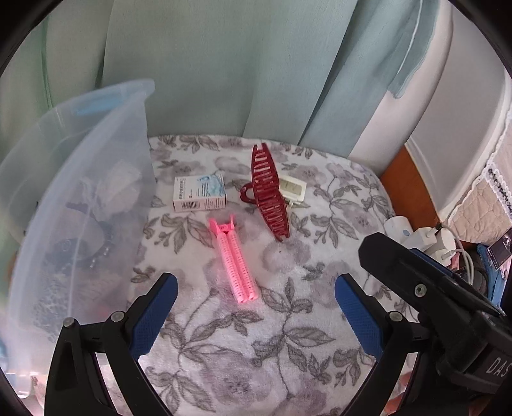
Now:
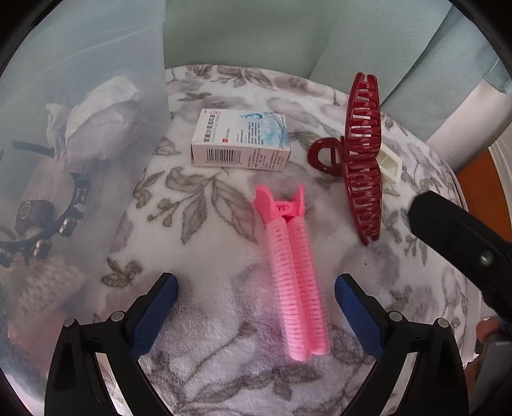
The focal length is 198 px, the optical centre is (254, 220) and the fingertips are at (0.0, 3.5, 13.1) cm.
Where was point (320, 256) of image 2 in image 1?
[249, 250]
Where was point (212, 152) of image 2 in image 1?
[184, 204]
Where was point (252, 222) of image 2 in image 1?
[210, 238]
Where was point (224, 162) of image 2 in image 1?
[192, 208]
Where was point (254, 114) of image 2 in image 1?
[205, 177]
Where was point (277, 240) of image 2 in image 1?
[221, 243]
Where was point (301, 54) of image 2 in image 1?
[235, 118]
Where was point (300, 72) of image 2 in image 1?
[236, 131]
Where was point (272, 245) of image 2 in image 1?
[220, 246]
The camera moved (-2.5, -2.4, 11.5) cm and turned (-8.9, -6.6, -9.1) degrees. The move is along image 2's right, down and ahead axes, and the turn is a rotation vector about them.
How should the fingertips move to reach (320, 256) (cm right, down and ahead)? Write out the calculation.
In image 1: (249, 250)
Lens distortion: small
Corrected for the turn = (249, 250) rotated by (8.9, 6.6, 9.1) degrees = (270, 220)
Shift in x = 270 - 320 = -50 px
Pixels from centre = 270 - 254 = 16 px
Depth = (focal length * move right - pixels from centre * move ahead) / shift = (198 * (-2.5) - 16 * 11.5) / (-50) = (-495 - 184) / (-50) = -679 / (-50) = 13.6 cm
Right of the camera ~ 4.8 cm
Down from the camera ~ 2.7 cm
From the fingertips = (right, down, depth) - fingertips = (4.8, 2.7, 13.6) - (0.0, 3.5, 13.1) = (4.8, -0.8, 0.5) cm
Is that point where the fingertips would close? maybe
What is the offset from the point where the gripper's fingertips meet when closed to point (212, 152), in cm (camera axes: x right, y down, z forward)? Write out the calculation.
In image 1: (184, 204)
Lens distortion: too large to triangulate
Estimated depth ~ 13.0 cm
Right of the camera ~ -2.9 cm
Down from the camera ~ -4.7 cm
From the fingertips = (right, down, depth) - fingertips = (-2.9, -4.7, 13.0) - (0.0, 3.5, 13.1) = (-2.9, -8.2, -0.1) cm
Is that point where the fingertips would close? no
